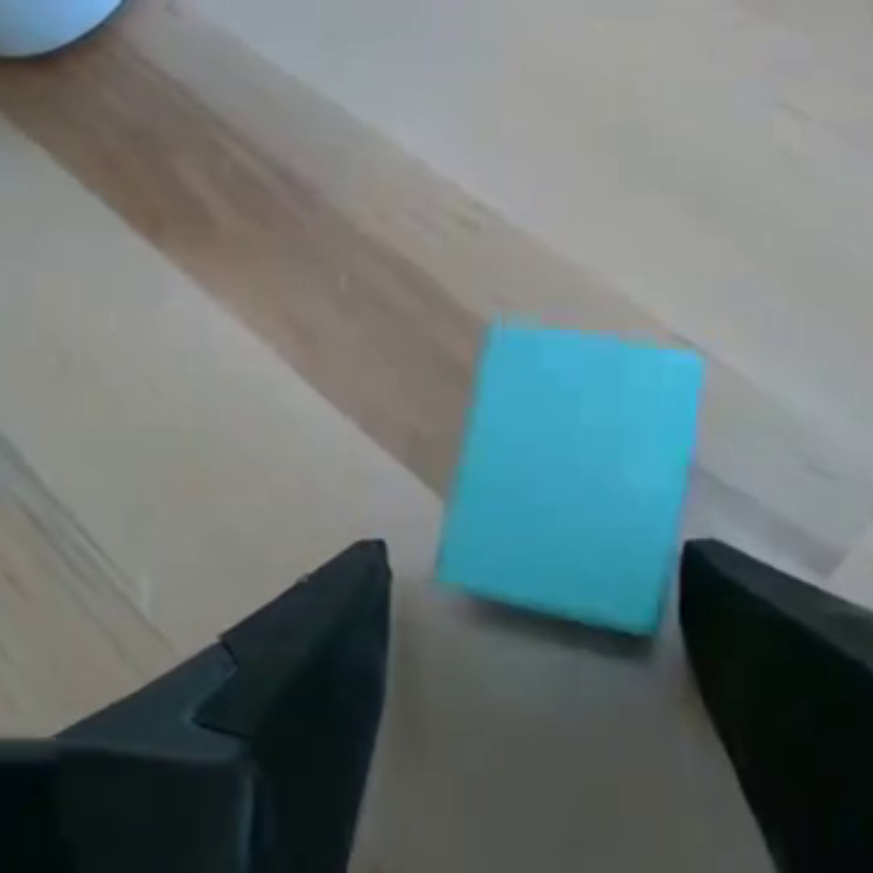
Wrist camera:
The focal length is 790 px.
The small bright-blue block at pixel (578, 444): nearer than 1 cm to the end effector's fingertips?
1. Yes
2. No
2. No
